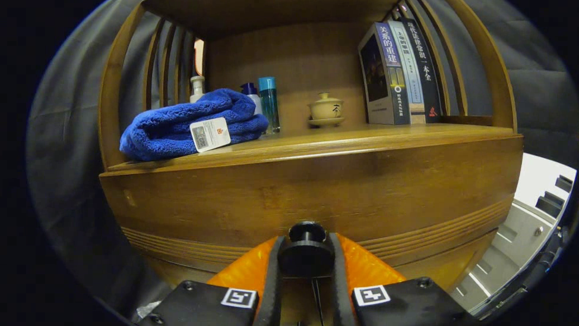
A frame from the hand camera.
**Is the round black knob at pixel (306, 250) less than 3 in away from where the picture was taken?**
no

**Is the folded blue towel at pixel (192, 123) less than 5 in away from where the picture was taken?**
no

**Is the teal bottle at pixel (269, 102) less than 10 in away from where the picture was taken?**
no

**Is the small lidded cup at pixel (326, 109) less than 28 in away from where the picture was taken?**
yes

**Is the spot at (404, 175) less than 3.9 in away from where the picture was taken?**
no

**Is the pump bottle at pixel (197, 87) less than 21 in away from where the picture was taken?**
yes

